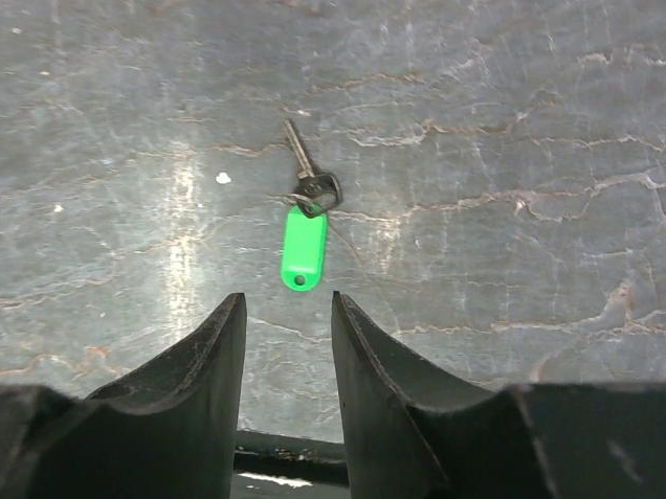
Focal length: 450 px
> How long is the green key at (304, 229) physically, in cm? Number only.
4.1
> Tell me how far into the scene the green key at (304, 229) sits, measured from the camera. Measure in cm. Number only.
24.5
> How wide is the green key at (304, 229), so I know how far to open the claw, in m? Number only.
0.023
